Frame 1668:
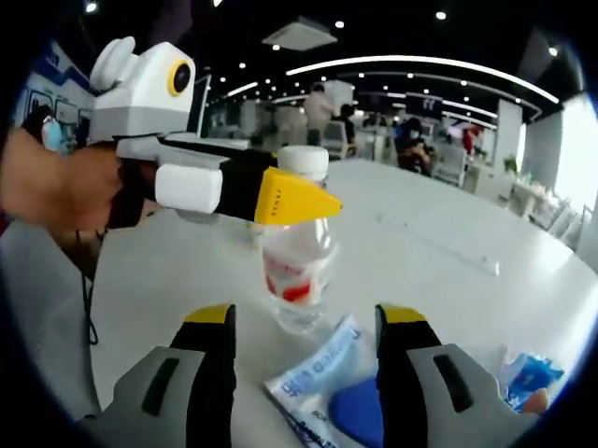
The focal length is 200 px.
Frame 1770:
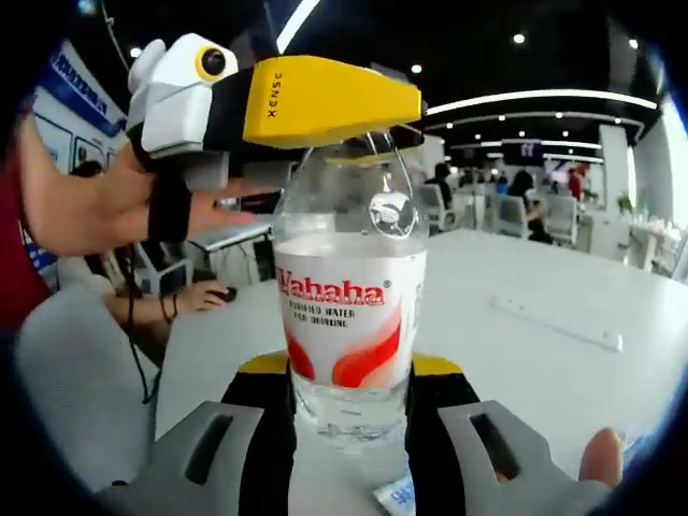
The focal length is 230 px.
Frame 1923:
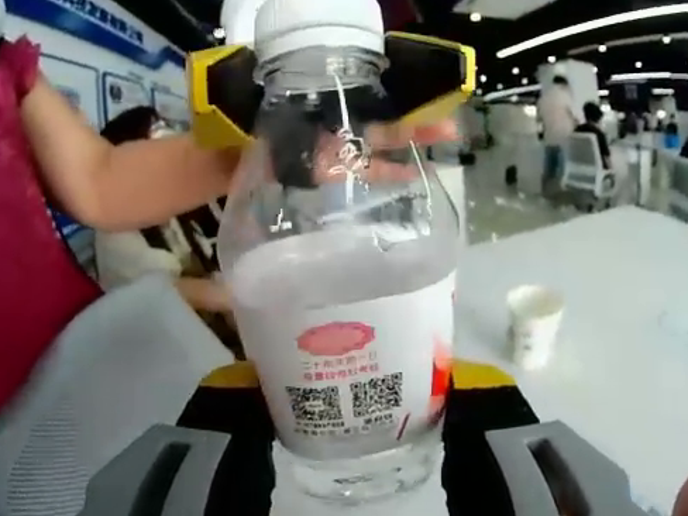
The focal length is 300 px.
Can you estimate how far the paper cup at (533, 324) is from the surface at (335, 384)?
My estimate is 292mm.
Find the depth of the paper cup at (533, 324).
Maybe 270mm.
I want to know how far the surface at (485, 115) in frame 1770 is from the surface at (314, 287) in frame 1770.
About 5330mm, straight-line.
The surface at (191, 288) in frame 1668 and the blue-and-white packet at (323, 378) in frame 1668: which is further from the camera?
the surface at (191, 288) in frame 1668
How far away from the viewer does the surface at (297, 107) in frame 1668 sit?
Around 4266mm.
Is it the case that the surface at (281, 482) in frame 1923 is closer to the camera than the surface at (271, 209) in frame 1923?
Nope.
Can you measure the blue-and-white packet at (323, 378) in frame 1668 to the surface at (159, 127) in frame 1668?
It comes to 230mm.
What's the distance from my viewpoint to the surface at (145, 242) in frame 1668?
Close to 310mm.
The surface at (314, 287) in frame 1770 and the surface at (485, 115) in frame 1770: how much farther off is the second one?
3428mm, approximately.
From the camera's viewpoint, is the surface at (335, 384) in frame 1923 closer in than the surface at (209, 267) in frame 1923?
Yep.
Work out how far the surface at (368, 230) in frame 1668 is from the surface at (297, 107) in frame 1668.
My estimate is 4771mm.
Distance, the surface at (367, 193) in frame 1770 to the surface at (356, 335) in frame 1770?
roughly 42mm
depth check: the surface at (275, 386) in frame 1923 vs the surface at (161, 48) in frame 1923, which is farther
The surface at (161, 48) in frame 1923 is deeper.
